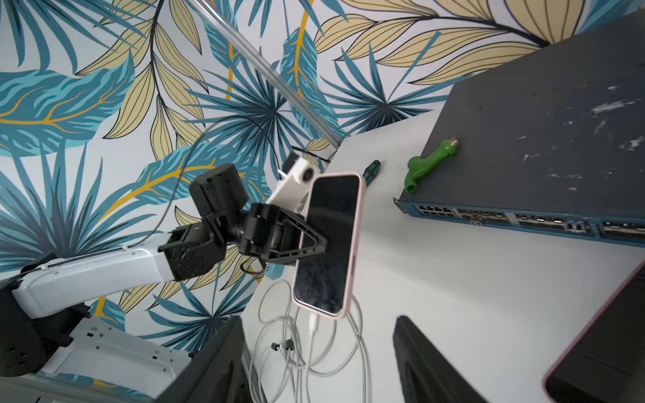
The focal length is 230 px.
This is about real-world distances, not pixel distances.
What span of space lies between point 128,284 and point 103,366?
0.580ft

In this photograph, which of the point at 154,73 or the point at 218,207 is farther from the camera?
the point at 154,73

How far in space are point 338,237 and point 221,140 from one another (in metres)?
0.638

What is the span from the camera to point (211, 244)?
1.000ft

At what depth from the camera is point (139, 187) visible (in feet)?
2.119

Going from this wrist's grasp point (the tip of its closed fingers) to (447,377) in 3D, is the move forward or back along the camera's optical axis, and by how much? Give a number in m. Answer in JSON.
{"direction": "back", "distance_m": 0.032}

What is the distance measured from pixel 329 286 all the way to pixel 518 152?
29.8 centimetres

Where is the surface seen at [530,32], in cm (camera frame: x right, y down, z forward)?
(35.4, -25.6, 37.5)

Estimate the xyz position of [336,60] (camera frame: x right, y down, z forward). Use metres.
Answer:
(0.053, -0.356, 0.627)

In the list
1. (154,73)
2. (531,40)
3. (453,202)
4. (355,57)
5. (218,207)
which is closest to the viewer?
(218,207)

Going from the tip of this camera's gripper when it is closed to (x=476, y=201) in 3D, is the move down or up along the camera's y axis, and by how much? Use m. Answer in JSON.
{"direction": "up", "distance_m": 0.047}

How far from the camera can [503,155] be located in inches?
12.29

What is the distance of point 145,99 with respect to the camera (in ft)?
2.120

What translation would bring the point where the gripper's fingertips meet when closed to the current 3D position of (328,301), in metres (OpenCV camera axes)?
(0.012, 0.055, 0.155)

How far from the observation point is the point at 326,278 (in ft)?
0.845

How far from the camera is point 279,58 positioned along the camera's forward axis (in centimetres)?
74.5

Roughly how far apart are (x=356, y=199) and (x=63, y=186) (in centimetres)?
75.2

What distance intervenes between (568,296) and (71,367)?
0.653m

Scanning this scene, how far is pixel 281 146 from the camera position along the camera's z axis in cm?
85.7

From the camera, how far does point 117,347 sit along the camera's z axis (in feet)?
1.256

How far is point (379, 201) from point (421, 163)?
15.4 cm

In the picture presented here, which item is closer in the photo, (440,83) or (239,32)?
(440,83)

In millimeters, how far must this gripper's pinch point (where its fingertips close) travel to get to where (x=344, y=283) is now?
154

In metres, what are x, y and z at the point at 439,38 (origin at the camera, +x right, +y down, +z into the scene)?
(0.244, -0.298, 0.451)

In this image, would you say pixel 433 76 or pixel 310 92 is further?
pixel 310 92

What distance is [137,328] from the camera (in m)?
0.658

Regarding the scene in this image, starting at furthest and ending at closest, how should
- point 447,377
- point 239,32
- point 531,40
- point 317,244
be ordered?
1. point 239,32
2. point 531,40
3. point 317,244
4. point 447,377
